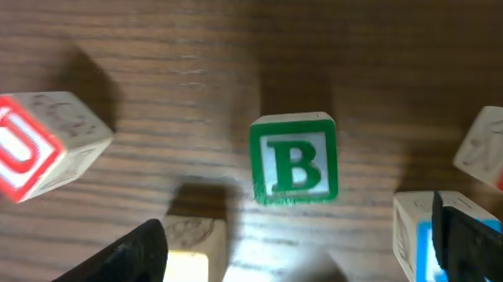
The left/right gap between the gripper fingers and the blue-faced cube seen at column 412, row 237 measures 0.04 m to the right.
